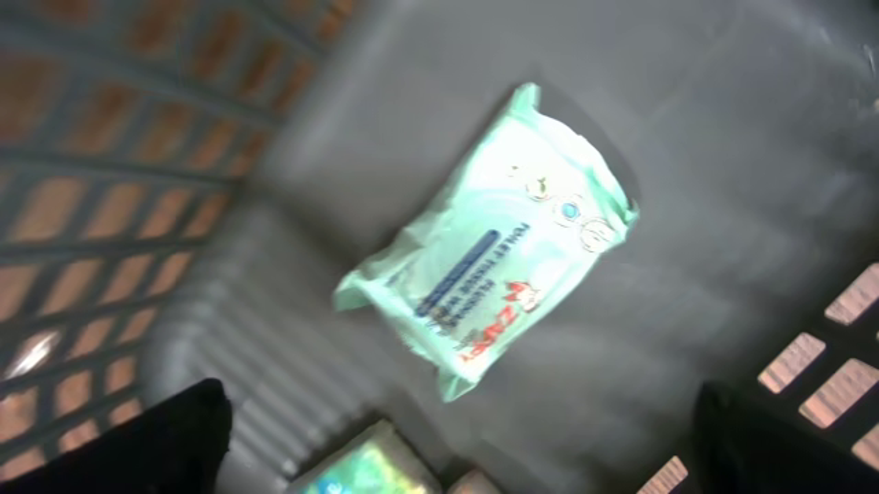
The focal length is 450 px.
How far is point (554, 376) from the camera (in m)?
0.216
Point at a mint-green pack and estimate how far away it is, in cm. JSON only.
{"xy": [532, 210], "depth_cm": 18.2}
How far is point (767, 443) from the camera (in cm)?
7.0
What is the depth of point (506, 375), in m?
0.220
